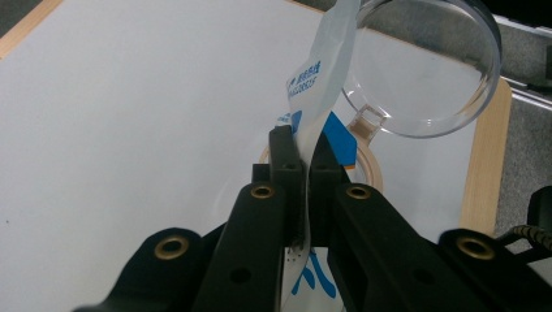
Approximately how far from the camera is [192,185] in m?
0.267

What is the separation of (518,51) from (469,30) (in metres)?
1.462

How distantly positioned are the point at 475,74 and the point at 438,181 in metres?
0.175

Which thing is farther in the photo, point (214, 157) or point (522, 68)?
point (522, 68)

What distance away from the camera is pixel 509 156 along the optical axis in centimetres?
101.2

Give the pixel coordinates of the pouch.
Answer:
(324,78)

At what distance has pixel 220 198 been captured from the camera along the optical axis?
10.37 inches

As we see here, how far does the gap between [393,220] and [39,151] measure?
329 mm

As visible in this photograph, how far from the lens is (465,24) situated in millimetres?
119

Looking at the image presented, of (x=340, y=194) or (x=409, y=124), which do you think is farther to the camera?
(x=409, y=124)

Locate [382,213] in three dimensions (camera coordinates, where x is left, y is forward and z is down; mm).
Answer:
(-26, 69, 14)

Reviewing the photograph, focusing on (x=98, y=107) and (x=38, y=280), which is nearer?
(x=38, y=280)

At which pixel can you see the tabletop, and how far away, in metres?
[129,98], 0.298 metres

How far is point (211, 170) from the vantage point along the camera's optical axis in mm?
273

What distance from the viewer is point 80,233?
0.246 metres

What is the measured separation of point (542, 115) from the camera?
108.1 cm

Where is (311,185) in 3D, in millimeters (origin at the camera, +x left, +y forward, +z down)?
(-11, 86, 9)

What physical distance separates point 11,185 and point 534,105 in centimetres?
152.8

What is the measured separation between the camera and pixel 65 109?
28.9 cm
